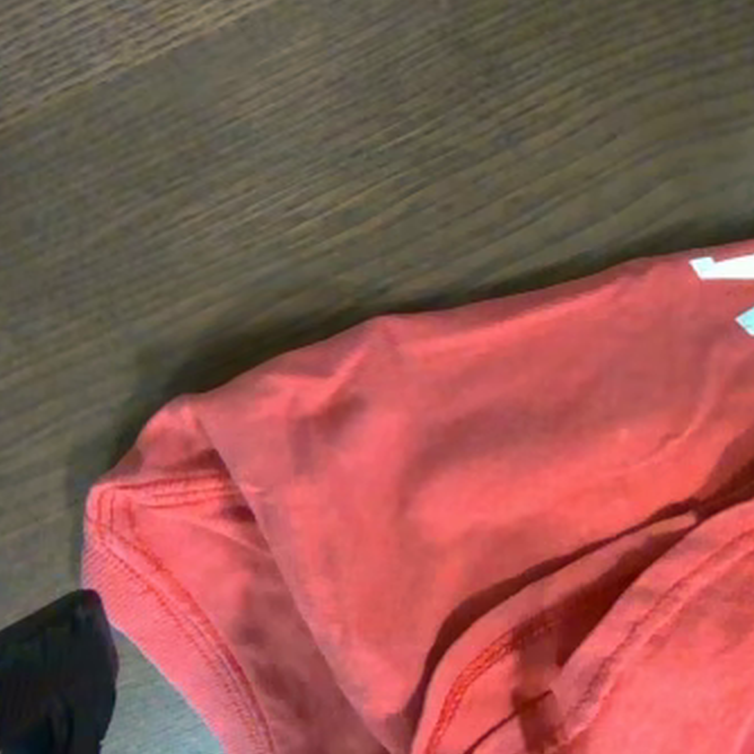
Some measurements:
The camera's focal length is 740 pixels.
Input: What is the remaining forward travel for the fingers to reach the fabric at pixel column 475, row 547 in centimeters? Format: JSON
Output: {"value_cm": 9}
